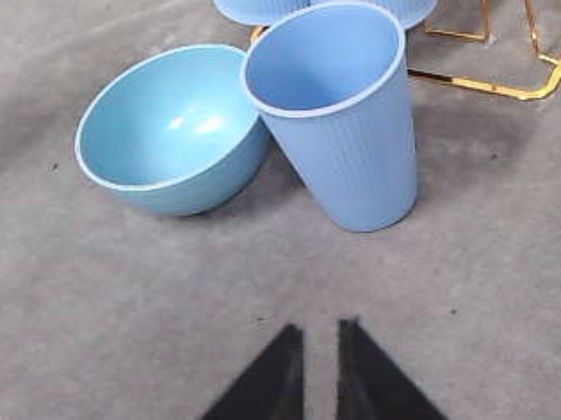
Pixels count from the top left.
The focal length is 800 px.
Measure the straight-line distance from the bowl seen at [173, 137] to the cup seen at [325, 72].
13.9 cm
Tell me how long the cup seen at [325, 72] is, end to end.
11.9 cm
What does the cup seen at [325, 72] measure across?
7.1 cm
Distance of the cup seen at [325, 72] from the lens?
42.7 cm
